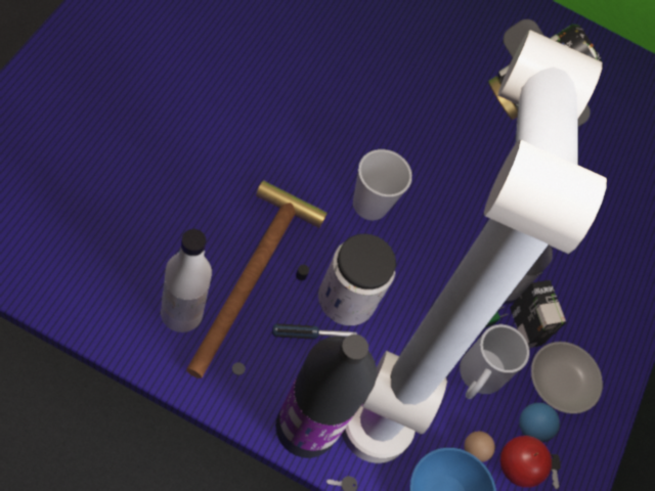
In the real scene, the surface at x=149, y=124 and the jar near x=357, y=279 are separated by 1.5 feet, point to point.
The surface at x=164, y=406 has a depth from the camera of 4.5 feet.
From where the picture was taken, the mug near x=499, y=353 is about 4.8 feet away.
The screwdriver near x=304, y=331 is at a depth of 4.6 feet.
